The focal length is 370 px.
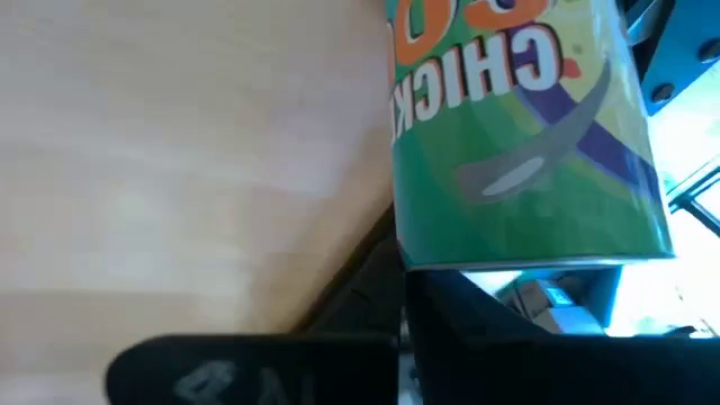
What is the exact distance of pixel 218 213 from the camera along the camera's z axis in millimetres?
172

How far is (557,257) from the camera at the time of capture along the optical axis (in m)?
0.065

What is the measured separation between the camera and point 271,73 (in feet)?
0.425

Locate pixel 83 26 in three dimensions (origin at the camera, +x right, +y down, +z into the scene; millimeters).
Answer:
(-79, -50, 103)

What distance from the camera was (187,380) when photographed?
0.113 feet

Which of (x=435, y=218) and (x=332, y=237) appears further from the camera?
(x=332, y=237)

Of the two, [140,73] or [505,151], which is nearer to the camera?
[505,151]

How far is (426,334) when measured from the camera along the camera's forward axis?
77 mm

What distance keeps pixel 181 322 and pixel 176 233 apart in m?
0.090

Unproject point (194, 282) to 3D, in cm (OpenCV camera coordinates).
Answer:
(-9.4, 4.7, 20.7)

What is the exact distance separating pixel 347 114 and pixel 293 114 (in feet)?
0.074

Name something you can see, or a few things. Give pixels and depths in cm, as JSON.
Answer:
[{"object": "green-labelled can", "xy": [518, 134], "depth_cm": 6.9}]

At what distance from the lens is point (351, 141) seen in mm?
163

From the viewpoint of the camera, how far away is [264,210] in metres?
0.180

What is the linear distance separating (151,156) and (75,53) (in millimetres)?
42

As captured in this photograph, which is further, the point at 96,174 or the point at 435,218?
the point at 96,174

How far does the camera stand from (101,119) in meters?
0.124
